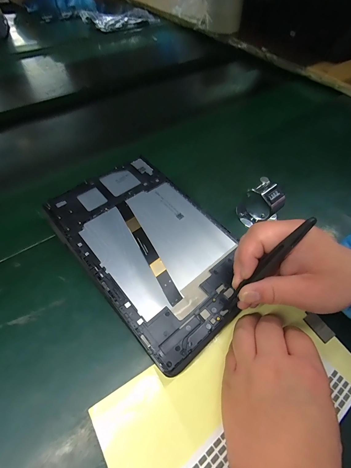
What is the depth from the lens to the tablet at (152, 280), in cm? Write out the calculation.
Edge pixels: (72, 188), (198, 354)
True size across the line of sight ≈ 23.9 cm
Apparent size = √((198 − 72)² + (354 − 188)²) = 208 px
Focal length ≈ 240 px
Depth = focal length × true size ÷ apparent size = 240 × 23.9 ÷ 208 = 27.6 cm
